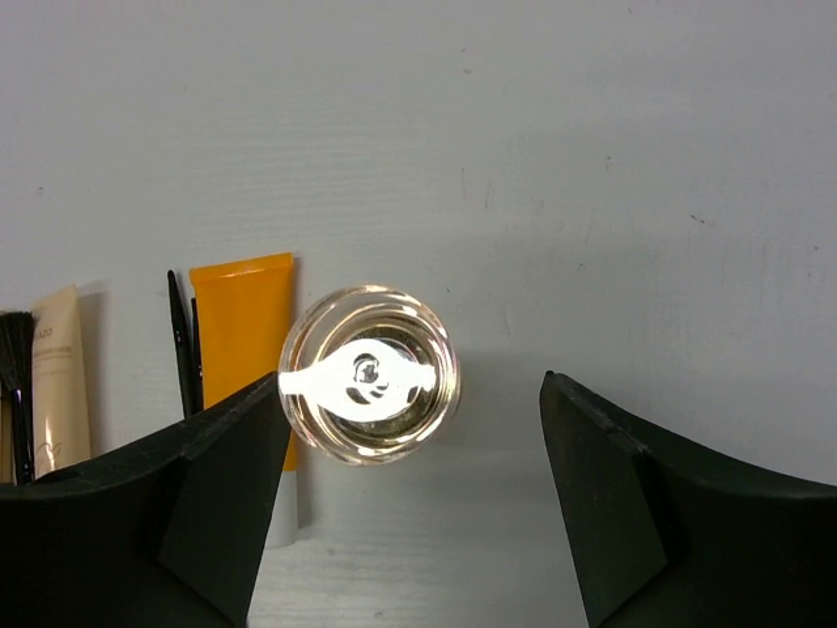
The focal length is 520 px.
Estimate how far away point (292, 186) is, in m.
0.232
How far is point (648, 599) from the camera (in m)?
0.079
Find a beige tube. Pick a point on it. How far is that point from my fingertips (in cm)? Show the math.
Where the fingertips would meet: at (414, 384), depth ≈ 14.9 cm
Beige tube: at (59, 386), depth ≈ 21.0 cm
Ahead = object depth − fingertip depth = 21.0 − 14.9 = 6.1 cm
Right of the fingertips ≈ -14.6 cm
Down from the fingertips ≈ 1.0 cm
Distance = √(ahead² + right² + down²) = √(6.1² + (-14.6)² + 1.0²) = 15.9 cm
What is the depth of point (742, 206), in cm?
21.3
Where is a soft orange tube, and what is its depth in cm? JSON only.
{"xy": [245, 297], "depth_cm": 21.4}
